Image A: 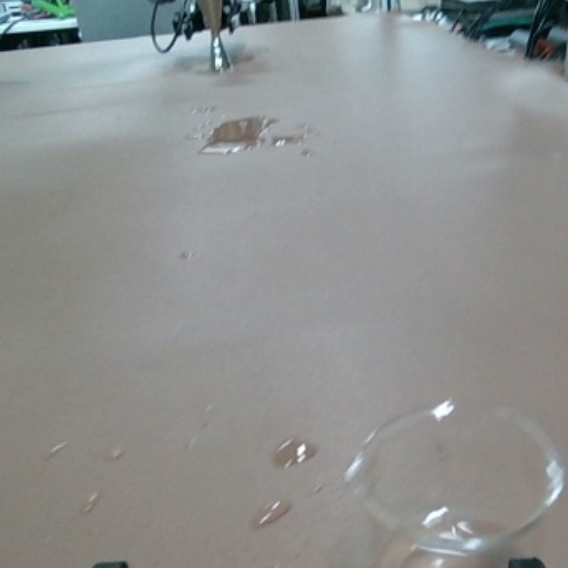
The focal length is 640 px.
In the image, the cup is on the right.
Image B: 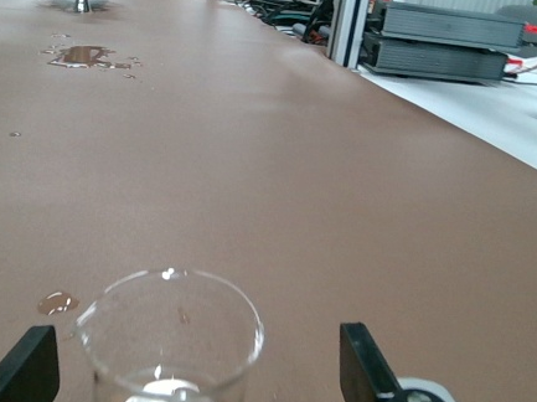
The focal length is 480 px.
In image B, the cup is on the left.
